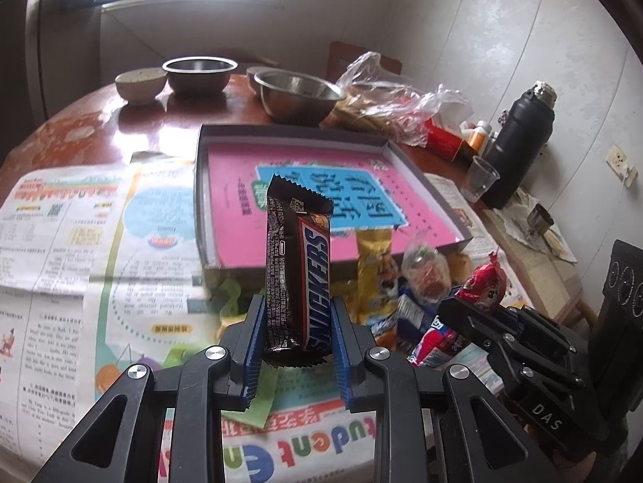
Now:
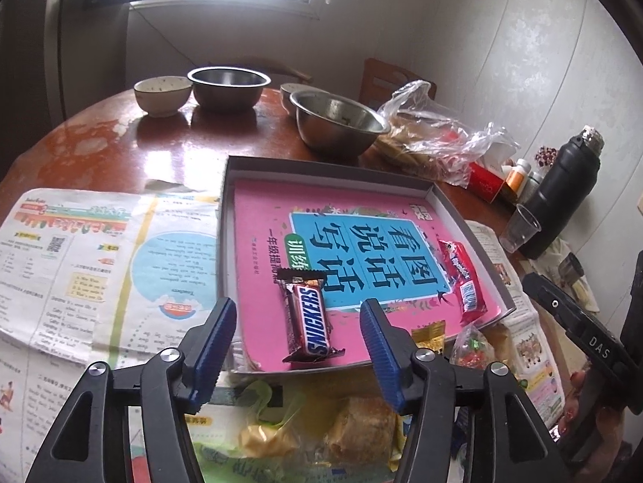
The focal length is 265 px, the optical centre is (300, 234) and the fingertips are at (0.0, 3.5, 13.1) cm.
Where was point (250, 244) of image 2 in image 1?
[222, 189]
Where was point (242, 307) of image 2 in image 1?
[217, 233]
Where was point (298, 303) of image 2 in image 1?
[264, 228]
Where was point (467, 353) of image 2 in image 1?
[419, 265]
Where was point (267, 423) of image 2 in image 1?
[236, 313]
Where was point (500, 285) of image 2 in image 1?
[459, 223]
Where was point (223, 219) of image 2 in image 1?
[199, 174]
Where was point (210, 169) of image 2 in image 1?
[187, 140]
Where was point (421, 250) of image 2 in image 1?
[376, 192]
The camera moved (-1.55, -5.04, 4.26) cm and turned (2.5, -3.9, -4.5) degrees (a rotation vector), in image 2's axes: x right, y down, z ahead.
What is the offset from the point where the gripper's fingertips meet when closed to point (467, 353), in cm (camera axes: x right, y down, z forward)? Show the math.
In image 1: (419, 265)
Lens distortion: too large to triangulate
Estimated depth ≈ 15.7 cm
Right of the camera ≈ 12.7 cm
Down from the camera ≈ 9.0 cm
From the fingertips = (right, down, depth) − fingertips = (12.7, 9.0, 15.7) − (0.0, 3.5, 13.1) = (12.7, 5.5, 2.6) cm
If I closed now, would that point be between the fingertips? no
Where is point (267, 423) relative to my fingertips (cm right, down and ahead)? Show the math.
In image 1: (236, 313)
Lens distortion: too large to triangulate
Estimated depth ≈ 12.2 cm
Right of the camera ≈ -1.9 cm
Down from the camera ≈ 10.8 cm
From the fingertips = (right, down, depth) − fingertips = (-1.9, 10.8, 12.2) − (0.0, 3.5, 13.1) = (-1.9, 7.3, -0.9) cm
If I closed now, would that point be between the fingertips? no
